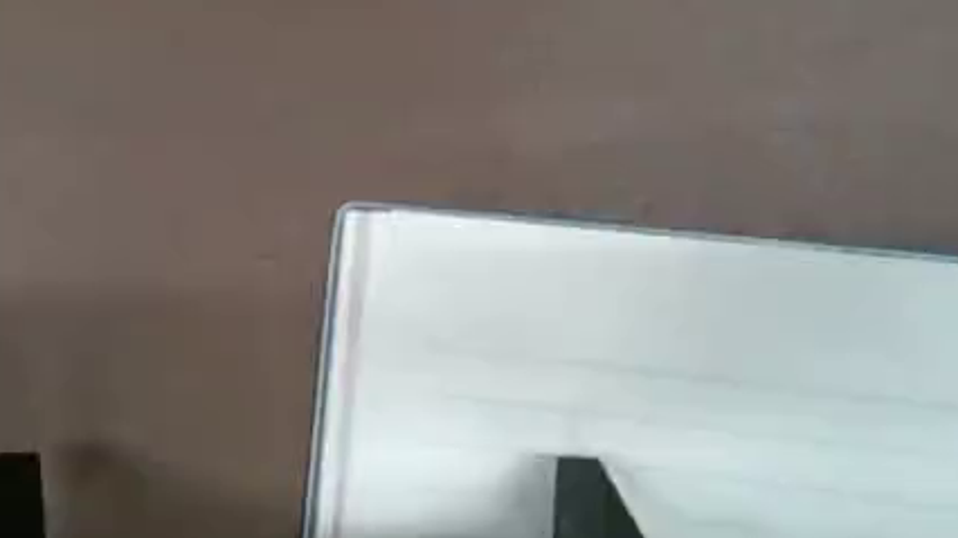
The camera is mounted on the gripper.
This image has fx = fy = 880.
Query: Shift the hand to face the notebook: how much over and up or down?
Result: 0.088 m right, 0.012 m up
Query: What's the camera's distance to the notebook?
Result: Approx. 0.146 m
